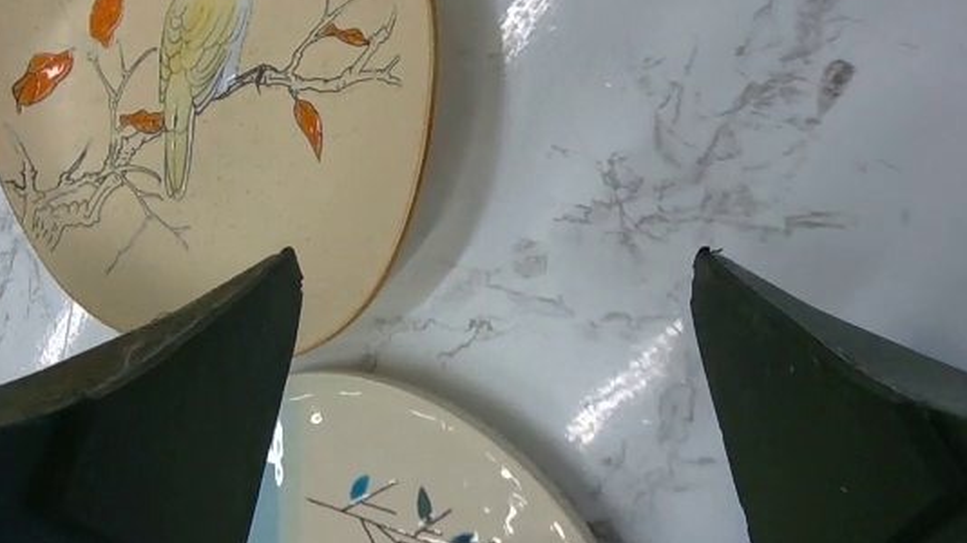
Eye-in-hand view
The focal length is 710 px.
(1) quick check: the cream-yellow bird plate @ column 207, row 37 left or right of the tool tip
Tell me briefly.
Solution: Left for the cream-yellow bird plate @ column 207, row 37.
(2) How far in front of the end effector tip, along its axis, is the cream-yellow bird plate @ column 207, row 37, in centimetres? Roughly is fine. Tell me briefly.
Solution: The cream-yellow bird plate @ column 207, row 37: 13 cm.
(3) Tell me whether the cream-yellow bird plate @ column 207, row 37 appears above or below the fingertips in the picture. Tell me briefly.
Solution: In the picture, the cream-yellow bird plate @ column 207, row 37 is above the fingertips.
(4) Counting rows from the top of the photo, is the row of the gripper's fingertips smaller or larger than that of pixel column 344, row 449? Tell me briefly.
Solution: The row number is smaller for the gripper's fingertips.
